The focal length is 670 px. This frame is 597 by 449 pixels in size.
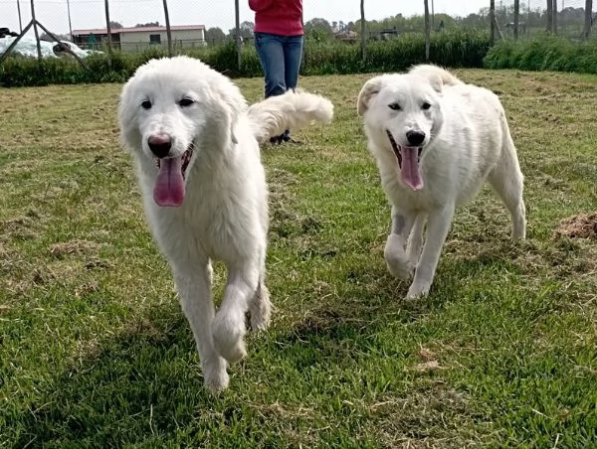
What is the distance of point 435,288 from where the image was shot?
3.94m

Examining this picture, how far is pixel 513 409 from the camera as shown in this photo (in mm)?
2605

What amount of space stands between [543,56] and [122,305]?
15833mm

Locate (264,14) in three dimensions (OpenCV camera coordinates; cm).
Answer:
(-41, -253, 805)

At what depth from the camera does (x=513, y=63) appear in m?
18.0

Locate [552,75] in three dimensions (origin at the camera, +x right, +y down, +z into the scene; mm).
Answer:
(5611, -3283, 14805)

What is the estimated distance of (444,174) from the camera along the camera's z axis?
12.9ft

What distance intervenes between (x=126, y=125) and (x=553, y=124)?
7.62m

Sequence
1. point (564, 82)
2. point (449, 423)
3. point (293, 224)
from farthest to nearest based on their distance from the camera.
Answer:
point (564, 82) → point (293, 224) → point (449, 423)

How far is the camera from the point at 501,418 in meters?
2.55

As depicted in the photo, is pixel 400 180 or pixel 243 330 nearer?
pixel 243 330

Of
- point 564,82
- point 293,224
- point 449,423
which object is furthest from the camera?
point 564,82

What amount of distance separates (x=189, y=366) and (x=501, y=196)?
8.89 feet

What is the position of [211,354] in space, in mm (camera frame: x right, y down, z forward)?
(-384, 573, 2959)

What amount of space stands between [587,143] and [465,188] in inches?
168

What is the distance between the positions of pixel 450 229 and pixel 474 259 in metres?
0.63

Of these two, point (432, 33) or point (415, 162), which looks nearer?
point (415, 162)

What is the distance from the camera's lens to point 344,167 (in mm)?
7152

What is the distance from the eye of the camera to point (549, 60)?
1678cm

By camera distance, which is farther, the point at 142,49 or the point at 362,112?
the point at 142,49

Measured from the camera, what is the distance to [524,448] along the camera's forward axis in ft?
7.75

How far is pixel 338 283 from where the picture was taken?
4078 millimetres

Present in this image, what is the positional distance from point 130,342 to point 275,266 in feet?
4.04
